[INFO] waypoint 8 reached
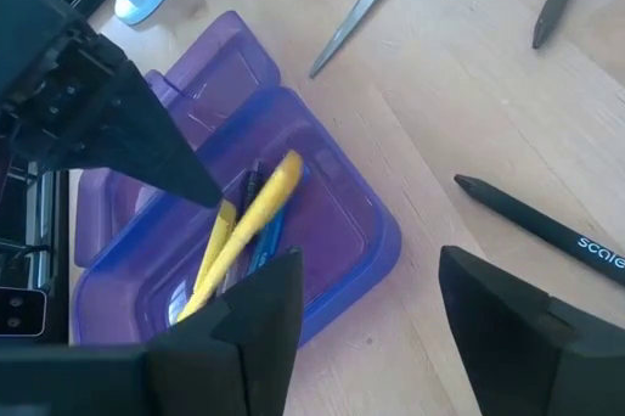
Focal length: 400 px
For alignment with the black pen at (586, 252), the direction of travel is right.
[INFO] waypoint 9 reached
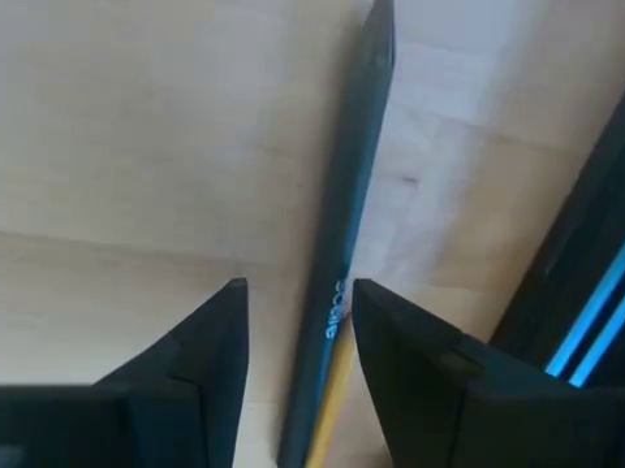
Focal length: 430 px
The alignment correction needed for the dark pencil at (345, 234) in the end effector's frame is 0.013 m right and 0.017 m up.
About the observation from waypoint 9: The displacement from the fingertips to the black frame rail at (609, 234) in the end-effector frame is 0.088 m right, 0.015 m up and 0.015 m forward.
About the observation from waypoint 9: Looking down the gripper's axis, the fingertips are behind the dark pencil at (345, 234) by 0.008 m.
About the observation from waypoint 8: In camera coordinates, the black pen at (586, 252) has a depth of 0.163 m.
